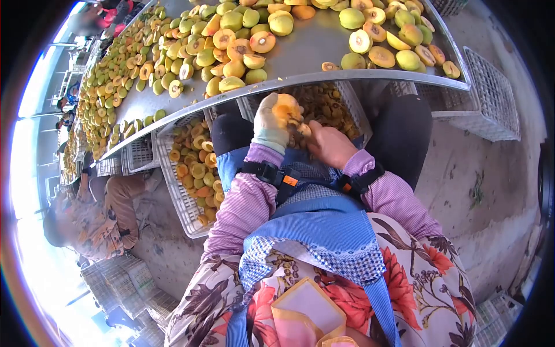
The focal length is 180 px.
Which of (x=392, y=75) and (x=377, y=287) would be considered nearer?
(x=377, y=287)

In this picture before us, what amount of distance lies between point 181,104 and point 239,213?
0.441 metres

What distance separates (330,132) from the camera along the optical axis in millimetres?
308

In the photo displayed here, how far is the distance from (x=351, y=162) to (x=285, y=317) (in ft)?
0.831

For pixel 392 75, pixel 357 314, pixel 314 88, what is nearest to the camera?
pixel 357 314

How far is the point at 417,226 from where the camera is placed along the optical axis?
0.755 ft

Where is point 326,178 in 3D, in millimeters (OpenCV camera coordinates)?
(104, -13, 410)

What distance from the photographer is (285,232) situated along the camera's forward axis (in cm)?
19.9

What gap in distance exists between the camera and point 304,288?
14.8 centimetres

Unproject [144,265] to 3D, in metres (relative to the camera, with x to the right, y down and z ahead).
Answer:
(-1.476, 0.882, 1.335)

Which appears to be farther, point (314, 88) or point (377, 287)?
point (314, 88)

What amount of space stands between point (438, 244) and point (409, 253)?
0.224 feet

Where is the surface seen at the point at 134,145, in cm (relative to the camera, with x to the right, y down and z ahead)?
(-98.1, -25.3, 86.2)

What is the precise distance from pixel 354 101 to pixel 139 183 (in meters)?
1.242

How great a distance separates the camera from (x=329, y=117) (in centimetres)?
57.8

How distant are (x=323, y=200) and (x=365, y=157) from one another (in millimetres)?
107

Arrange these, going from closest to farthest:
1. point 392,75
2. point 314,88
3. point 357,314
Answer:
point 357,314 → point 392,75 → point 314,88

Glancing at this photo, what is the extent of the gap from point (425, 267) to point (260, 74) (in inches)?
18.81

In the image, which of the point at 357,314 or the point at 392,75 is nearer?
the point at 357,314

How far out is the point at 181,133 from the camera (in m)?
0.725

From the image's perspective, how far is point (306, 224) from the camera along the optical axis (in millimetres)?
216

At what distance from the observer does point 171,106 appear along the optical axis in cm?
48.2

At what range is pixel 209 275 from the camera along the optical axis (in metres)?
0.193
